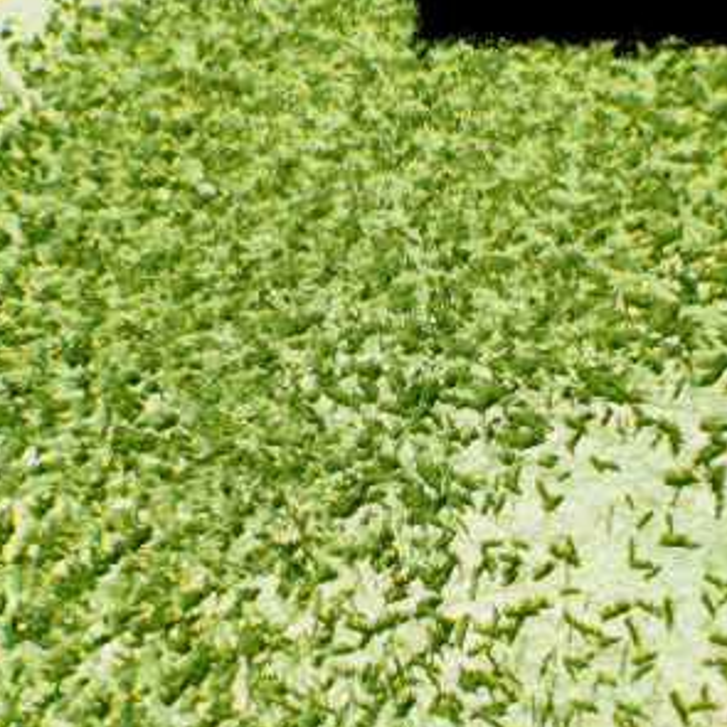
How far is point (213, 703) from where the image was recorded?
239 centimetres

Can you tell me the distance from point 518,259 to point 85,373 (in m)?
1.84

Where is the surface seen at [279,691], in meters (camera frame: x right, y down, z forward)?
(-0.25, 1.02, 2.43)

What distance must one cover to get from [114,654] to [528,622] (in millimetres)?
1354

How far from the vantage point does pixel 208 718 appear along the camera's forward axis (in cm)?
239

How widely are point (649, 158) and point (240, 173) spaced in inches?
75.4

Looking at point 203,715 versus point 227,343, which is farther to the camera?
point 227,343

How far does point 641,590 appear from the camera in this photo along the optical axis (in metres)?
2.37

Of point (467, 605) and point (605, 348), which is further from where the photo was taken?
point (605, 348)

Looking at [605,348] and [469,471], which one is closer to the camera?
[469,471]

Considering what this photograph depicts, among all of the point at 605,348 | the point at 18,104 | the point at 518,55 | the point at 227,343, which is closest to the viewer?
the point at 605,348

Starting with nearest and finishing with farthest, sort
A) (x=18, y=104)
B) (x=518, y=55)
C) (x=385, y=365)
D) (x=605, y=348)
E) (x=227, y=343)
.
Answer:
(x=605, y=348)
(x=385, y=365)
(x=227, y=343)
(x=518, y=55)
(x=18, y=104)

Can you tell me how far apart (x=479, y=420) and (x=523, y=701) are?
0.99 m

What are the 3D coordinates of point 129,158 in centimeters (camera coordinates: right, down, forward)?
(-118, -103, 415)

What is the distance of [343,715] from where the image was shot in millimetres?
2358

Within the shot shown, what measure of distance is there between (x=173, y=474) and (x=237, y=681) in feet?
2.62

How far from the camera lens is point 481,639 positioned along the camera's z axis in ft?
7.93

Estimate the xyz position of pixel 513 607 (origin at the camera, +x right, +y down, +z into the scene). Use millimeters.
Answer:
(470, 758, 2390)

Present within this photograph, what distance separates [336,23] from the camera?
14.7ft

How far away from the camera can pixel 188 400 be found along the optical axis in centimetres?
315

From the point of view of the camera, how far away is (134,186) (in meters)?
4.03

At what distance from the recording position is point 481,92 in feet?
12.7

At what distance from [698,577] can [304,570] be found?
128 centimetres
